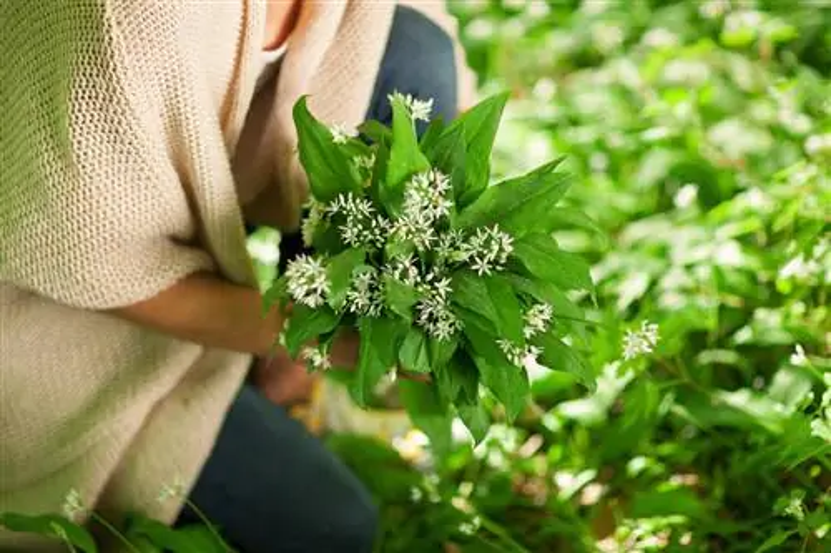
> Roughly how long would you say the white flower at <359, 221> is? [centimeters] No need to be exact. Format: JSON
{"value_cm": 4}
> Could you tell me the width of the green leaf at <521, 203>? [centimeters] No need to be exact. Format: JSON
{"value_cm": 4}
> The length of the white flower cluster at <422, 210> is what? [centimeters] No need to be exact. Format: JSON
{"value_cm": 5}
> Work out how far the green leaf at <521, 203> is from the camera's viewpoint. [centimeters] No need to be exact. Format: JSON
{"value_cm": 113}
